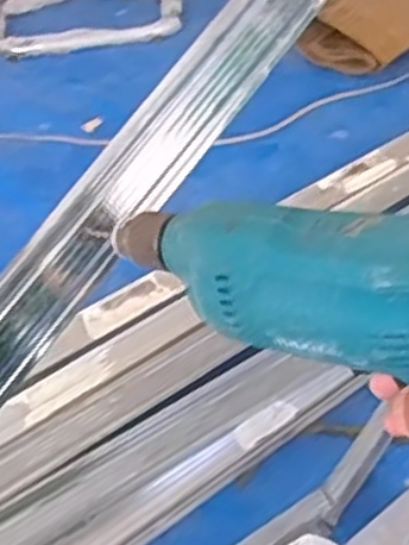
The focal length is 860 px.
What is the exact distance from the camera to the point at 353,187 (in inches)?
48.08

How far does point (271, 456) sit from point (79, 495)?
199 millimetres

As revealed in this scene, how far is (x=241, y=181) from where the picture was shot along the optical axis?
1.32 meters

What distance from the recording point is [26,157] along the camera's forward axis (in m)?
1.32

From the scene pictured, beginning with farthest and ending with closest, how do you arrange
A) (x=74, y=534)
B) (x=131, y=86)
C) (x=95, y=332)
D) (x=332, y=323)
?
(x=131, y=86), (x=95, y=332), (x=74, y=534), (x=332, y=323)

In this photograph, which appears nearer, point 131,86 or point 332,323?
point 332,323

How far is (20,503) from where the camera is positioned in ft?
2.77

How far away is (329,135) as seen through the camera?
4.426ft

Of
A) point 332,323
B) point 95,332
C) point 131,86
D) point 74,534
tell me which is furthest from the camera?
point 131,86

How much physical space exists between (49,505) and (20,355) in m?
0.38

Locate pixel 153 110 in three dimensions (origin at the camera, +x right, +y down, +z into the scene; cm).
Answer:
(-3.2, -10.4, 53.8)

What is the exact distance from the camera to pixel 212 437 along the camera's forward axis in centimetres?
89.2

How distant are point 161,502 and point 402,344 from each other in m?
0.55

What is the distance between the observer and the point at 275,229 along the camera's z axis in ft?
1.30

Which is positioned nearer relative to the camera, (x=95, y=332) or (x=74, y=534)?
(x=74, y=534)

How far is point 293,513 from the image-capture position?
802 millimetres

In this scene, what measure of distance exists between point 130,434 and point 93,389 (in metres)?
0.10

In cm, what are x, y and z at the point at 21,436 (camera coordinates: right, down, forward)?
(-18.6, 16.6, 87.7)

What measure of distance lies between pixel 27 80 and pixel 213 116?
1.04m

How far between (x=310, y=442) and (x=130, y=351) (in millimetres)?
231

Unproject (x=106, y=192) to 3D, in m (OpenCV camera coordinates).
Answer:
(-0.061, -0.050, 0.530)

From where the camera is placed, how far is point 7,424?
90.7 cm

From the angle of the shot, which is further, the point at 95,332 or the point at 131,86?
the point at 131,86
